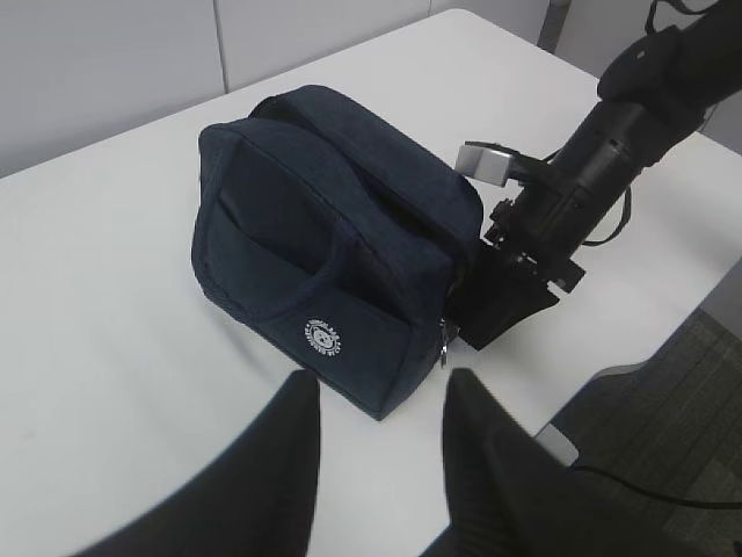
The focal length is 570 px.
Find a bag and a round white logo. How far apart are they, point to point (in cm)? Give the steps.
Bag: at (336, 234), depth ≈ 36.3 cm
Round white logo: at (320, 335), depth ≈ 43.0 cm
Offset in the image plane ≈ 7.5 cm
Depth offset = 43.0 - 36.3 = 6.7 cm
Distance = √(offset in the image plane² + depth offset²) = √(7.5² + 6.7²) = 10.1 cm
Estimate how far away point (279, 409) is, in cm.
9.8
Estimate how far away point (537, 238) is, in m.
0.419
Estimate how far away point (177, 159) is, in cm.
68.5
